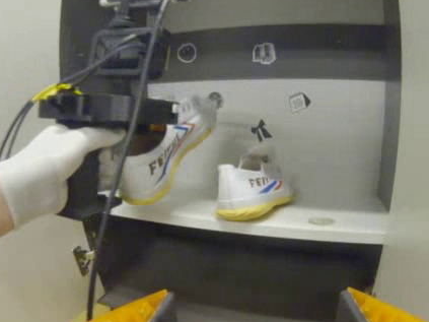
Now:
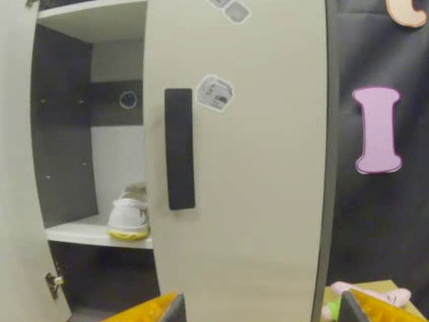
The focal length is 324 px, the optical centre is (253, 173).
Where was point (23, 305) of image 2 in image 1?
[46, 283]
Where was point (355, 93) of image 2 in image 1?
out of view
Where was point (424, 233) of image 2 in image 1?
out of view
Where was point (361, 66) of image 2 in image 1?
out of view
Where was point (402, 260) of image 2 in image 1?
out of view
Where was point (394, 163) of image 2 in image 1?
out of view
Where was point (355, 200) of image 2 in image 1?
out of view
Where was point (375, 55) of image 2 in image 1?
out of view
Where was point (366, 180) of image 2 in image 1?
out of view
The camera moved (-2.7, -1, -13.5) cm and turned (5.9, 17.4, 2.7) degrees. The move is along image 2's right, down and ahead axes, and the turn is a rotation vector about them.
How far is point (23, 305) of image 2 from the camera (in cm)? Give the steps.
Match in image 1: (46, 283)
Lens distortion: too large to triangulate
Depth ≈ 37.8 cm
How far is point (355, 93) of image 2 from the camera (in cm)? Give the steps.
Match in image 1: out of view, so can't triangulate
Depth ≈ 93.4 cm
